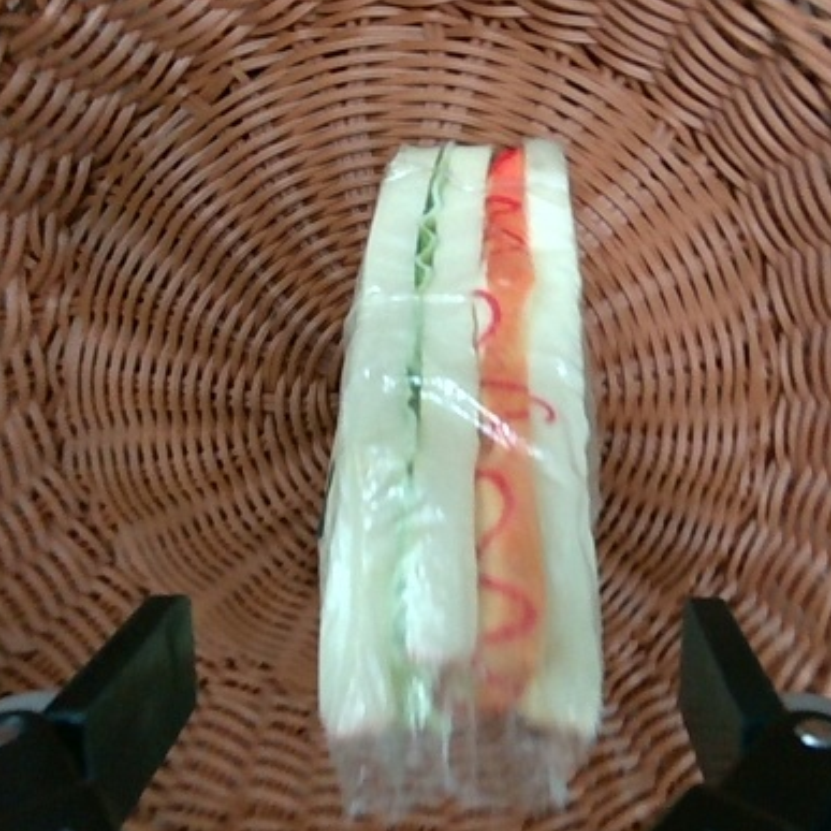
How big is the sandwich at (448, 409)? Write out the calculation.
True size ~ 15.4 cm
Edges: (436, 146), (466, 805)
Apparent size = sqrt((466 - 436)**2 + (805 - 146)**2) = 660 px
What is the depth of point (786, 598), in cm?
23.7
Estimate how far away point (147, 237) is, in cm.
24.3
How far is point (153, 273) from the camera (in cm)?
24.7
